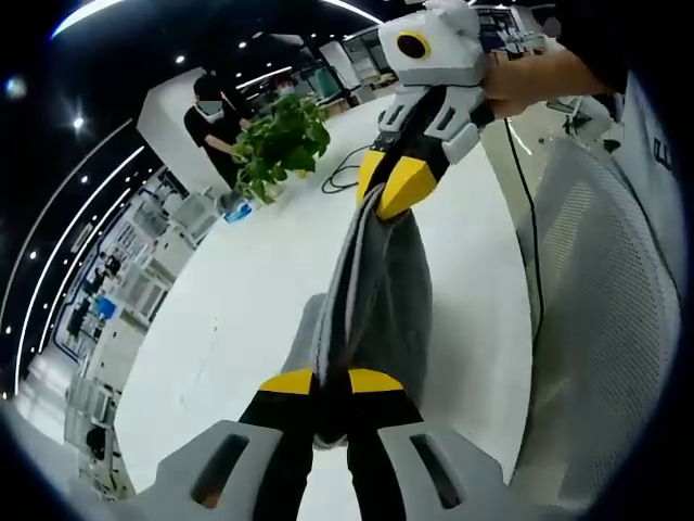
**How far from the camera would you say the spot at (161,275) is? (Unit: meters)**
About 2.057 meters.

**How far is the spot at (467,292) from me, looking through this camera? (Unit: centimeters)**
The depth is 27.2 centimeters.

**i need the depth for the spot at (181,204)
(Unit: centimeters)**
It's about 224.0 centimeters away.

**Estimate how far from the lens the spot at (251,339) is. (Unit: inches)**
It's about 16.0 inches away.

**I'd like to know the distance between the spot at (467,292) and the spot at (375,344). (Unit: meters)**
0.196 meters or so.

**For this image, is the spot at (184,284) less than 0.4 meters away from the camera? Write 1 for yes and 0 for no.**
0

